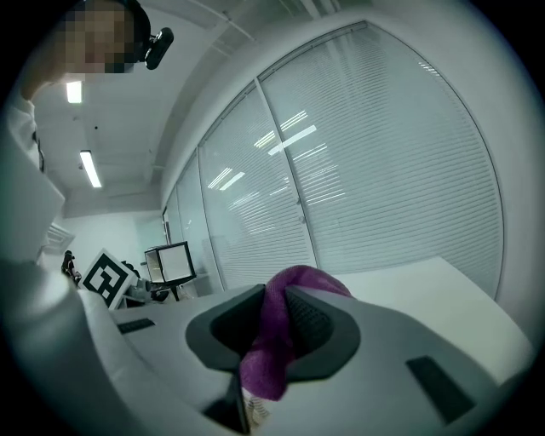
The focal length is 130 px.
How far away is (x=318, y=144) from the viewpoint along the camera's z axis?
61.6 centimetres

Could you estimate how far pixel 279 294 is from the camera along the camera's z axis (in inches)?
3.92

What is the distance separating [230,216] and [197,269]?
1285mm

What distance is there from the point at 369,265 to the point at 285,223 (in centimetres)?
50.4

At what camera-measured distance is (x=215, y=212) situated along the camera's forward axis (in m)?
1.252

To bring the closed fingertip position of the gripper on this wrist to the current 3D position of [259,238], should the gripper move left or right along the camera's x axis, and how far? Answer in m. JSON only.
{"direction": "left", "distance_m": 0.099}

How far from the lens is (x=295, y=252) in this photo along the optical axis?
29.24 inches

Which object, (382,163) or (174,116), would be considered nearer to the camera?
(382,163)

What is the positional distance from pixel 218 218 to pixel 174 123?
2436mm

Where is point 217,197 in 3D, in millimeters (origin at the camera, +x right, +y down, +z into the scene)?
(-559, -216, 1202)

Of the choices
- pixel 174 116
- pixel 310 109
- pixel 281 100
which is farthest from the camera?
pixel 174 116

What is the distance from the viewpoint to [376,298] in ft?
1.247

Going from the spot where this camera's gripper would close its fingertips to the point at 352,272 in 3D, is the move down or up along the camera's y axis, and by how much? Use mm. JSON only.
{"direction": "down", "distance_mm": 224}

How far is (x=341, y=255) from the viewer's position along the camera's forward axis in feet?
1.973

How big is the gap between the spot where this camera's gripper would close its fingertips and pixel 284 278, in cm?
1.7

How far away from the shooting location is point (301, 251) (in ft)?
2.362

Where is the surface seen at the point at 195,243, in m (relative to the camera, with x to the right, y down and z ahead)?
(-1.123, 0.358, 1.653)

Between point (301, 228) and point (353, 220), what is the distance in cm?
27.5

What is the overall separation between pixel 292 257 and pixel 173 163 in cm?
298.8

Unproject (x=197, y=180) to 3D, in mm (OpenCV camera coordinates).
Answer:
(-987, -500, 1469)

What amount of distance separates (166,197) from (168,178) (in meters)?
0.487

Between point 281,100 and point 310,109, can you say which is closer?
point 310,109

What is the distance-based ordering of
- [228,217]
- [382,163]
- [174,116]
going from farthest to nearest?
[174,116]
[228,217]
[382,163]

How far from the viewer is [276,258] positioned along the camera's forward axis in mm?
833

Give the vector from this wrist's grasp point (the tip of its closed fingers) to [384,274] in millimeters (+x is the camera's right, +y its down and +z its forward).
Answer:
(479, 186, 317)

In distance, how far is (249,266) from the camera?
1004mm

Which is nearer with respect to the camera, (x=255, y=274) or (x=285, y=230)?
(x=285, y=230)
